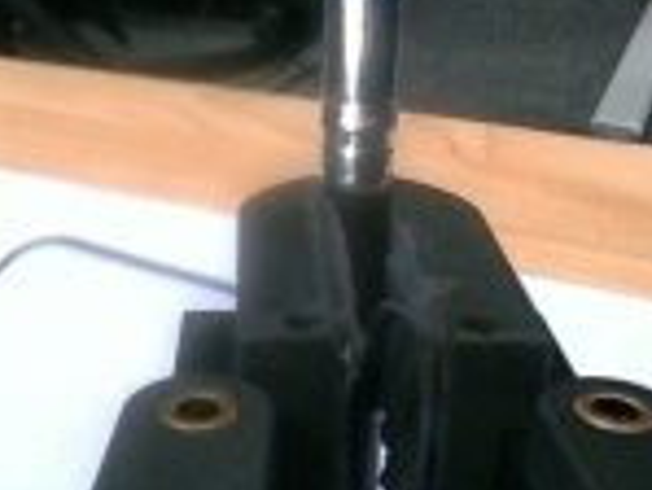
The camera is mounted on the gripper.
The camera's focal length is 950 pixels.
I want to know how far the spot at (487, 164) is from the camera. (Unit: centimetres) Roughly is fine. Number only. 35
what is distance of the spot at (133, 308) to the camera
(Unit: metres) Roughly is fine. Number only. 0.28
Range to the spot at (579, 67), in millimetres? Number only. 1575
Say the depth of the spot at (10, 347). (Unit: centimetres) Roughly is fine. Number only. 27
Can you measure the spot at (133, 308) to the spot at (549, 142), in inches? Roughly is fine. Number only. 7
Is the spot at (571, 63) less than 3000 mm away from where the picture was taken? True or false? True.
